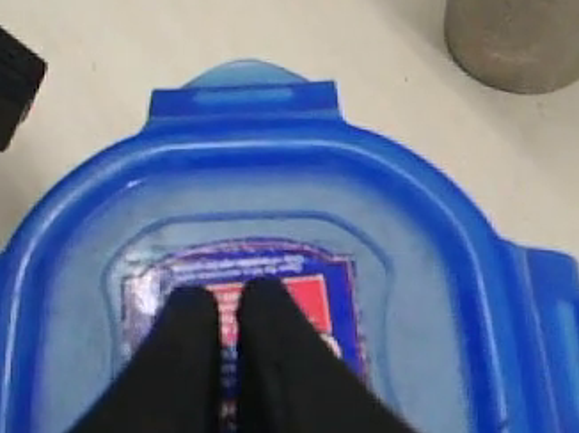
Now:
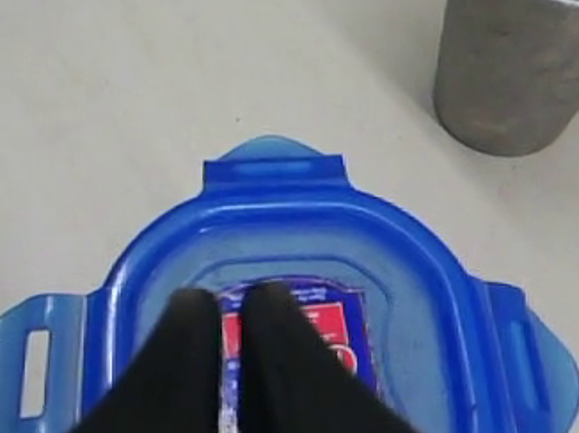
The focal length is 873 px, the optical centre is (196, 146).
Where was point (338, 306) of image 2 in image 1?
[318, 279]
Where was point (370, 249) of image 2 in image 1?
[362, 202]
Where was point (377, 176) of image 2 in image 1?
[382, 122]
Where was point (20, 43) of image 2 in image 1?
out of view
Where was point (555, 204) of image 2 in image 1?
out of view
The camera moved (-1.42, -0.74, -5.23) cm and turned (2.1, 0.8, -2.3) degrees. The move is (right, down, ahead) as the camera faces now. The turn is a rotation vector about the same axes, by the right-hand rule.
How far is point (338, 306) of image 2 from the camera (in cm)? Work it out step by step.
In image 1: (318, 279)
Lens distortion: small
With the camera's turn undone = (318, 279) rotated by (-2.1, -0.8, 2.3) degrees = (300, 316)
Parallax in x = 300 - 338 = -38 px
Pixels from centre = 300 - 196 = 104 px
Depth = (focal length * move right - pixels from centre * move ahead) / parallax = (873 * (-1.42) - 104 * (-5.23)) / (-38) = (-1239.66 - (-543.92)) / (-38) = -695.74 / (-38) = 18.3 cm
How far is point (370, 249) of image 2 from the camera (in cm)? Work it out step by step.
In image 1: (362, 202)
Lens distortion: small
With the camera's turn undone = (362, 202) rotated by (-2.1, -0.8, 2.3) degrees = (347, 240)
Parallax in x = 347 - 370 = -23 px
Pixels from centre = 347 - 196 = 151 px
Depth = (focal length * move right - pixels from centre * move ahead) / parallax = (873 * (-1.42) - 151 * (-5.23)) / (-23) = (-1239.66 - (-789.73)) / (-23) = -449.93 / (-23) = 19.6 cm
